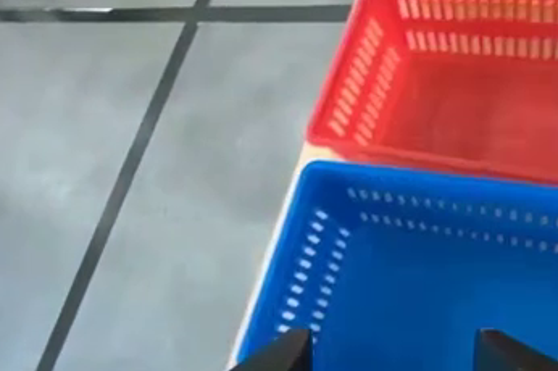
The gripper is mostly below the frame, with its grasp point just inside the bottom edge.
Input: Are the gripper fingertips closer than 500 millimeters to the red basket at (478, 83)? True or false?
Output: True
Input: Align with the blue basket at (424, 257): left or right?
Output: For the blue basket at (424, 257), it's right.
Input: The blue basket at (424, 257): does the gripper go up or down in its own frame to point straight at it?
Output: Shift down.
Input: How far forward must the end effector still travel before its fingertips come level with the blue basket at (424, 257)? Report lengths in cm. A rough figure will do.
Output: 18 centimeters forward.
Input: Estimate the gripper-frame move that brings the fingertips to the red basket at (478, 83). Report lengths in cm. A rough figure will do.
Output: It's 7 centimeters right, 5 centimeters up and 25 centimeters forward in the gripper's frame.
